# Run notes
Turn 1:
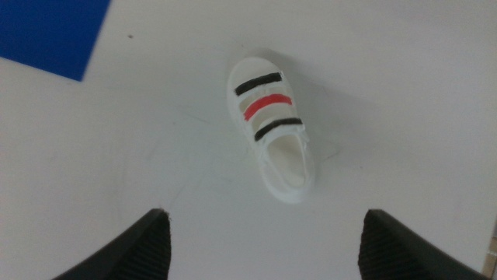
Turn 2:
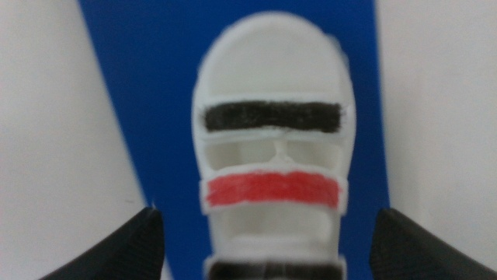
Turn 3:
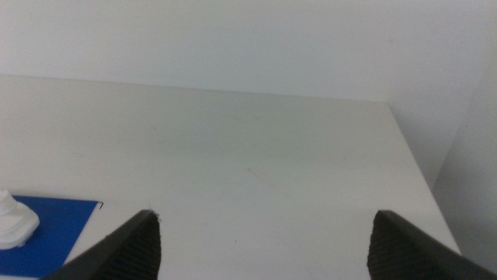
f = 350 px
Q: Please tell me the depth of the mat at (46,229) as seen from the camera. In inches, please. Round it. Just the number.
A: 15
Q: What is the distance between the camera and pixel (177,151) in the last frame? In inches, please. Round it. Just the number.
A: 19
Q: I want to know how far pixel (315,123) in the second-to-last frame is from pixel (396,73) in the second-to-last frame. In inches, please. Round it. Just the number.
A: 2
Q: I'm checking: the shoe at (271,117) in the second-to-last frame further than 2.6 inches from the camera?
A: yes
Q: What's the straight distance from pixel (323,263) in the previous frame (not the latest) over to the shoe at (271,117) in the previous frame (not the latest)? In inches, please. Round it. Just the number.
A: 2
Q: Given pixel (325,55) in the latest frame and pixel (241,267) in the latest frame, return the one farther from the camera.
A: pixel (325,55) in the latest frame
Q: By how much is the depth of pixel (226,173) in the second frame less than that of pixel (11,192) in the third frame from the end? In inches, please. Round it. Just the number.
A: 8
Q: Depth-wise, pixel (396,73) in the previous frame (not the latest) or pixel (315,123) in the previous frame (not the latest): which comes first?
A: pixel (315,123) in the previous frame (not the latest)
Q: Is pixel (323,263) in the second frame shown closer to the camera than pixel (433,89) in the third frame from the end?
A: yes
